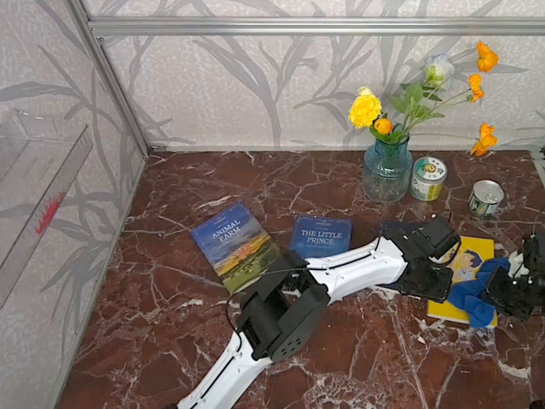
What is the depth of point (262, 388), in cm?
82.4
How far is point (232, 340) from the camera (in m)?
0.604
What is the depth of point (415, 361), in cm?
85.9
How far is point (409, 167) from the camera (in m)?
1.053
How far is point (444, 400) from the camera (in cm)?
81.2
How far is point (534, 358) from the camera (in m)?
0.862
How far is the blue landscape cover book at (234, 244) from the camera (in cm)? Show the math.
True span ~ 15.4 cm
Endpoints: (208, 265), (260, 224)
Apparent span = sqrt((260 - 208)**2 + (265 - 224)**2) = 66 px
Focal length ~ 420 px
Depth = focal length * true span / apparent span = 420 * 15.4 / 66 = 98.0 cm
